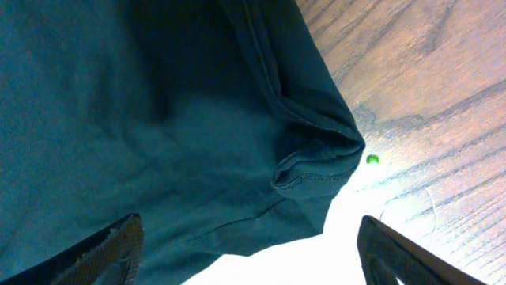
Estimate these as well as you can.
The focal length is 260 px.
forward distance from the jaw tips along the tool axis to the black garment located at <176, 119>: 7cm
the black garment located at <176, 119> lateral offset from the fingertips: left: 4cm
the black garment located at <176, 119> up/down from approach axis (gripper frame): up: 2cm
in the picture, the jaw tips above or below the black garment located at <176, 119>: below
